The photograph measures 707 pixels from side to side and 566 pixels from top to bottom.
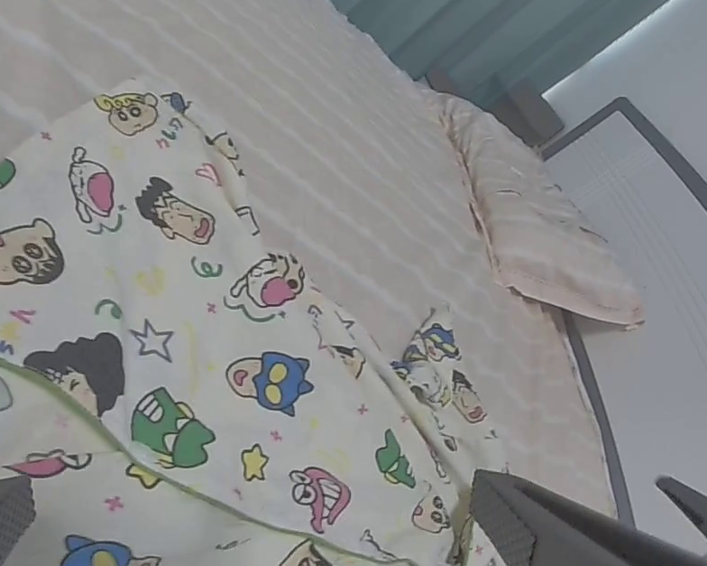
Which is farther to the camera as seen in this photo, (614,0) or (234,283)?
(614,0)

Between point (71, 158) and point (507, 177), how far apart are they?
3.026ft

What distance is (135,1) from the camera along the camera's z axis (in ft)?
1.334

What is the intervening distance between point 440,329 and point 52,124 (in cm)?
41.7

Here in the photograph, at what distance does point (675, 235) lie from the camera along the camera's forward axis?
0.988 m

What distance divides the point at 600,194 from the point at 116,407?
1.288 meters

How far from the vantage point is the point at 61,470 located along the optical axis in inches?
6.55

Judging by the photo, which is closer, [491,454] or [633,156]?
[491,454]

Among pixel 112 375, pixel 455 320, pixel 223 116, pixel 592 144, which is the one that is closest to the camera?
pixel 112 375

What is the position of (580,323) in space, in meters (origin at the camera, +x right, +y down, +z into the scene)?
(0.524, 0.095, 1.059)

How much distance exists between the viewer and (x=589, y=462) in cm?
77.3

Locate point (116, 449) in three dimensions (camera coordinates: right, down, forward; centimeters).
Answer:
(-10.7, 7.9, 19.2)

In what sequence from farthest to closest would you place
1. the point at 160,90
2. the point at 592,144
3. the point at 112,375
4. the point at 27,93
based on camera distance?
the point at 592,144, the point at 160,90, the point at 27,93, the point at 112,375

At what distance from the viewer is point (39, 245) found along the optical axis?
210mm

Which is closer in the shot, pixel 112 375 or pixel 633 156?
pixel 112 375

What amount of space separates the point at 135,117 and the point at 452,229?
1.821ft

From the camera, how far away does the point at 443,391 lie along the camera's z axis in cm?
44.6

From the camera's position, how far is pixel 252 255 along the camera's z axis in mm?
319

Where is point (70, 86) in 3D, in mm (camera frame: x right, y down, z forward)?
(-202, -145, 283)

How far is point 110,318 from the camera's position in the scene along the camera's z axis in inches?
8.58

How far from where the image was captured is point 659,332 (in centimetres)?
91.4

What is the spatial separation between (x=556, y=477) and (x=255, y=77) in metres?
0.657

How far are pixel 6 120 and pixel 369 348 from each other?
31.2 cm
